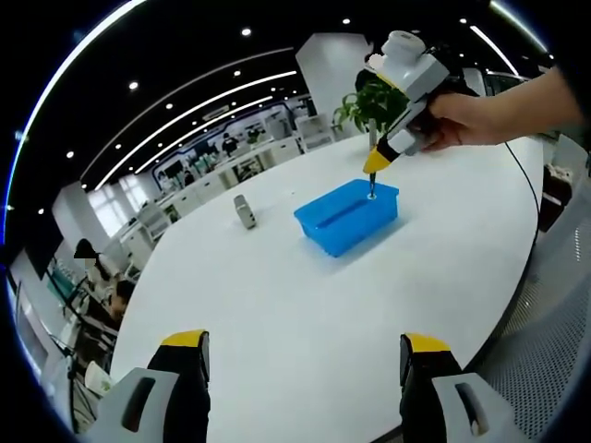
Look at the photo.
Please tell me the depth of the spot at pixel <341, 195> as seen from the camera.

39.7 cm

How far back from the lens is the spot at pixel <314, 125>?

257.8 cm

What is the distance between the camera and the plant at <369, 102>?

54.0 cm

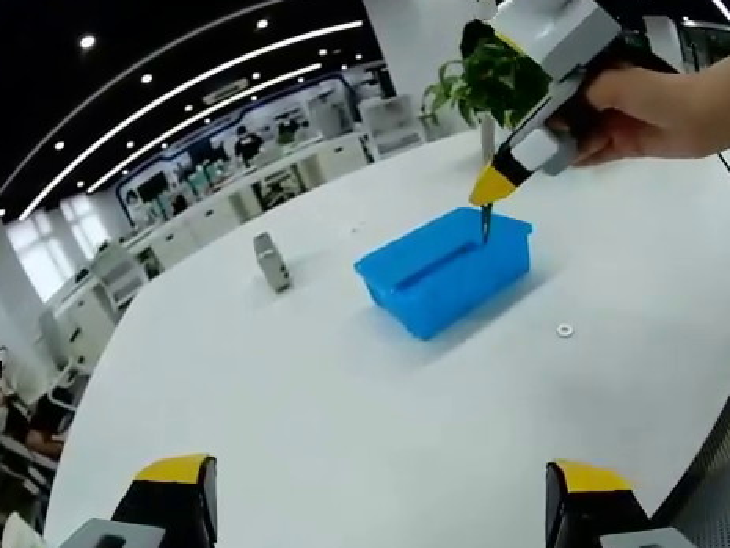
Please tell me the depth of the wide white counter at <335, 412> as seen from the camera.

26.8 cm

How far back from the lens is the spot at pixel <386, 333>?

33.5 cm

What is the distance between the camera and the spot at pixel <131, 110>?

340.6 cm

